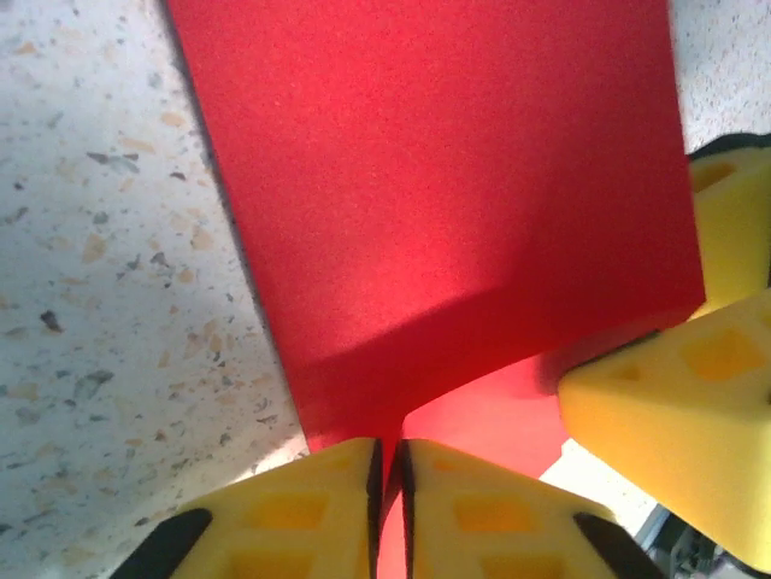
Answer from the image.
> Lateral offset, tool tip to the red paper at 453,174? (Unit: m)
Right by 0.014 meters.
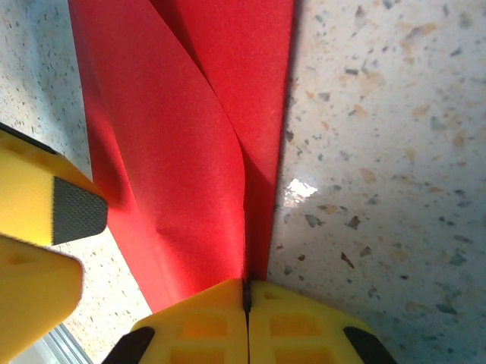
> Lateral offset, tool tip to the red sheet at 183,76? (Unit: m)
Left by 0.018 meters.
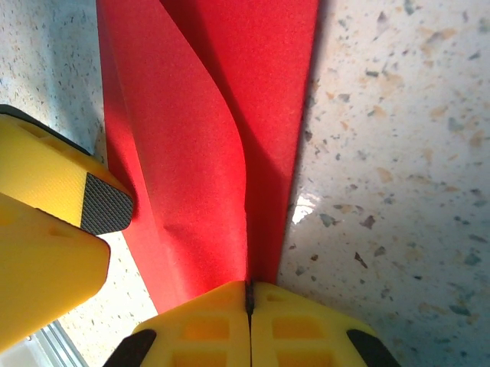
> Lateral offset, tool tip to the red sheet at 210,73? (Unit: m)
Left by 0.011 meters.
